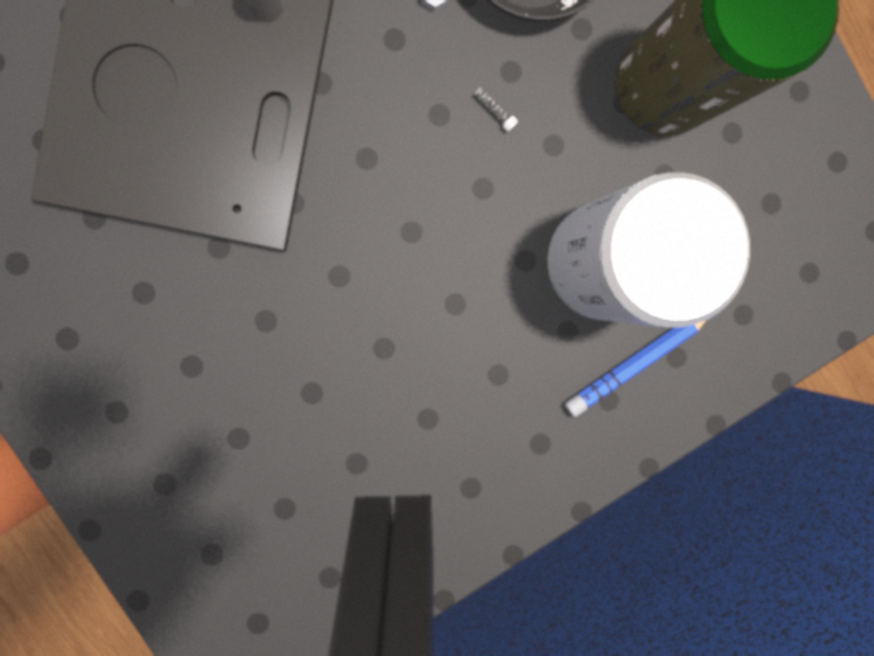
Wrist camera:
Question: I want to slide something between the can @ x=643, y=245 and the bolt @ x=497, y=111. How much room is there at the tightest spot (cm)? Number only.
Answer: 6.3

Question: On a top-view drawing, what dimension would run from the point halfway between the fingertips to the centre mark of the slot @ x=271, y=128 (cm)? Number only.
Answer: 15.3

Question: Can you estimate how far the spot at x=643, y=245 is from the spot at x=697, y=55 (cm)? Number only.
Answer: 9.5

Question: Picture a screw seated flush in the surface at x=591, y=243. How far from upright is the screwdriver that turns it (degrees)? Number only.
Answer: 90

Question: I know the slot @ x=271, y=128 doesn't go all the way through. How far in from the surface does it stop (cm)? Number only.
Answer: 0.9

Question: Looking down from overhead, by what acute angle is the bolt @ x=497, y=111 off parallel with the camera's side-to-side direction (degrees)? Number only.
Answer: 44

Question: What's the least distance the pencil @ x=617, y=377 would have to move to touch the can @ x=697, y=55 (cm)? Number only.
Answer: 11.3

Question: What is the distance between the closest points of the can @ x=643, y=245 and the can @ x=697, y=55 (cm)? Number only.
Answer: 4.7

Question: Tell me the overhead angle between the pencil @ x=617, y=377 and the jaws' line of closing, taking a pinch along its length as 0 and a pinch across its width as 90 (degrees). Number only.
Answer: 32

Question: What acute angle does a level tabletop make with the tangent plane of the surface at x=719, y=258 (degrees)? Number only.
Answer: 0

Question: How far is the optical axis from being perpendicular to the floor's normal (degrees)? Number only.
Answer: 84

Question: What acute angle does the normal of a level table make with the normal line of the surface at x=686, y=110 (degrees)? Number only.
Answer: 90

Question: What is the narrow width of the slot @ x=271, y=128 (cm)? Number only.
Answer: 1.8

